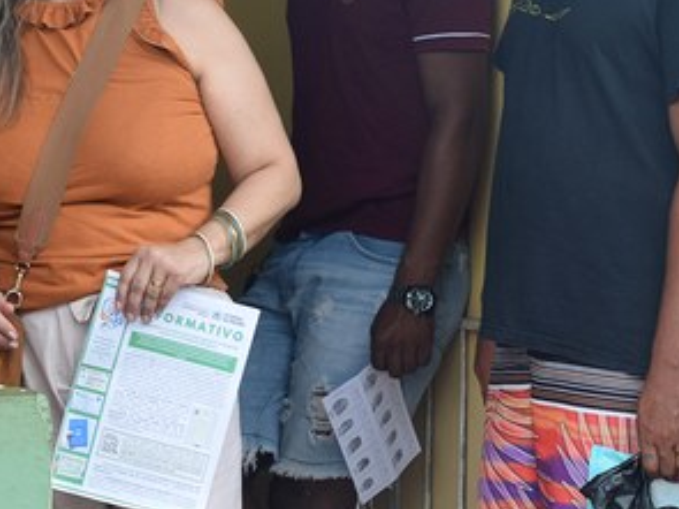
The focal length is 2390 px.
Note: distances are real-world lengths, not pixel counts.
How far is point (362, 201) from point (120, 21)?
1.08 metres

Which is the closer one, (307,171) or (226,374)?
(226,374)

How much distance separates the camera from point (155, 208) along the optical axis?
175 inches

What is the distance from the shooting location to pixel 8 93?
14.6ft

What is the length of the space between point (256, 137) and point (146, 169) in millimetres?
218

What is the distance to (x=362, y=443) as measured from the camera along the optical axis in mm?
5267

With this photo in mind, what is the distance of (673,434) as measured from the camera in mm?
4459

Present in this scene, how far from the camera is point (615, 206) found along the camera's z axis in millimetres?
4606

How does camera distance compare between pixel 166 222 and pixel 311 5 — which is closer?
pixel 166 222

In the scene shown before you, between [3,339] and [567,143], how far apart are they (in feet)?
3.82

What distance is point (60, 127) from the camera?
4.39m

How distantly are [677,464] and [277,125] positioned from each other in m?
0.98

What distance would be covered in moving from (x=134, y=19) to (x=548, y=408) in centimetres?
111

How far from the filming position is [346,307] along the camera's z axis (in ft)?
17.4

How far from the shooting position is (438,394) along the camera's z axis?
552cm

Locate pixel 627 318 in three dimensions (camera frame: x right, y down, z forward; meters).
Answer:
(0.55, 0.12, 4.58)

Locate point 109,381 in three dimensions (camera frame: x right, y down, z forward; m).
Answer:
(-0.42, 0.23, 4.38)

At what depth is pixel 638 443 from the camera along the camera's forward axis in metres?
4.54

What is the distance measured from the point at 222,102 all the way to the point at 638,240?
2.79 ft

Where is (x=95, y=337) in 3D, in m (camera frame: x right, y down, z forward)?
(-0.45, 0.15, 4.38)

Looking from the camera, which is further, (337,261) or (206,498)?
(337,261)
